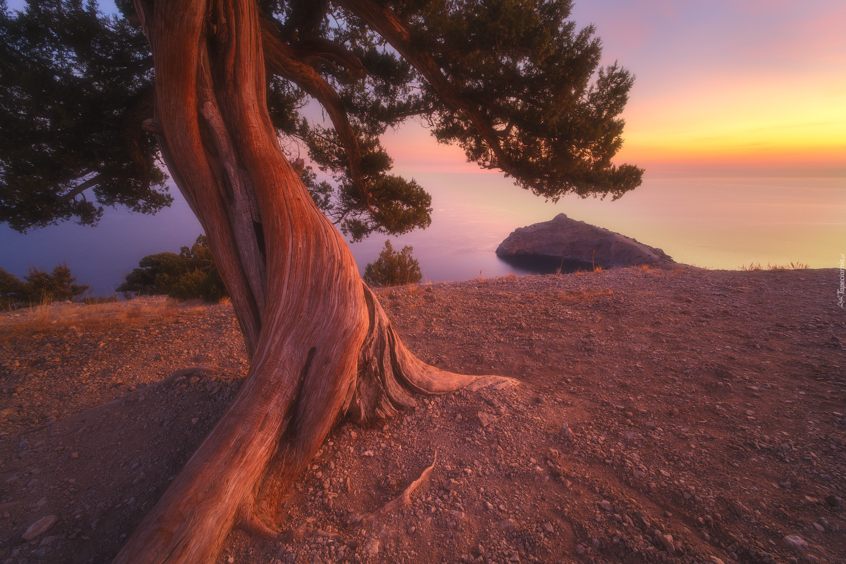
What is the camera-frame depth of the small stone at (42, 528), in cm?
220.3
